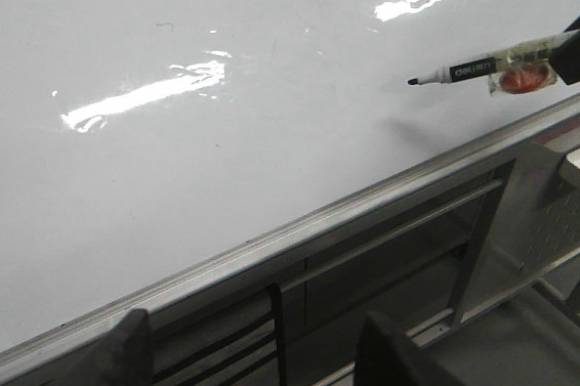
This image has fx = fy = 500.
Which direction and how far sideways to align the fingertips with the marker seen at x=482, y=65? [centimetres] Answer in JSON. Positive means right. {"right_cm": 14.8}
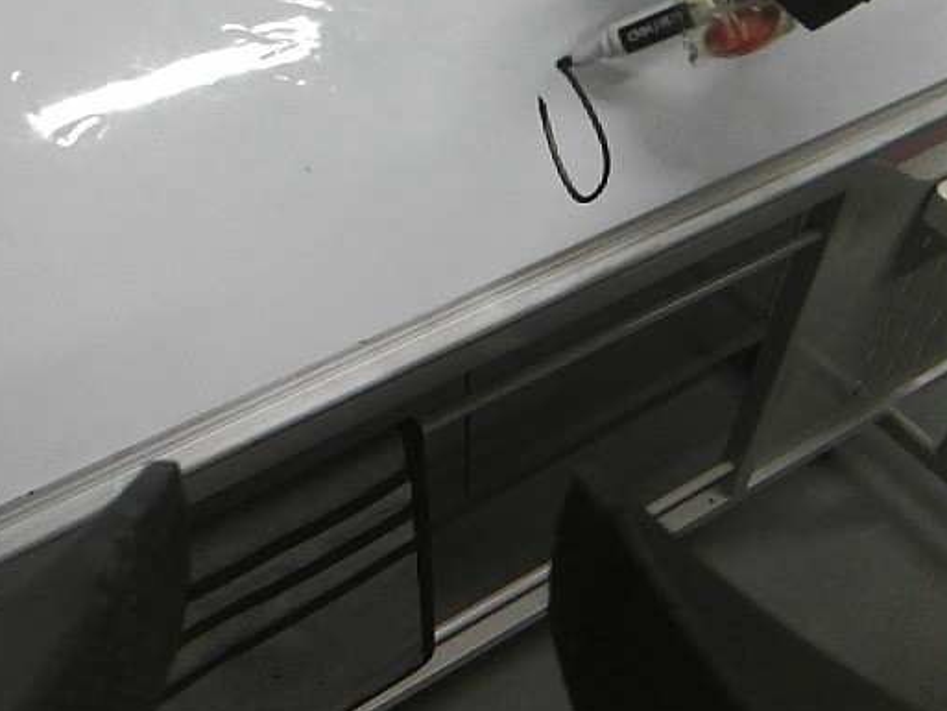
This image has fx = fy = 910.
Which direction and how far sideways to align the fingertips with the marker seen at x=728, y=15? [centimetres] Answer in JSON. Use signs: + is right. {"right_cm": 13.6}
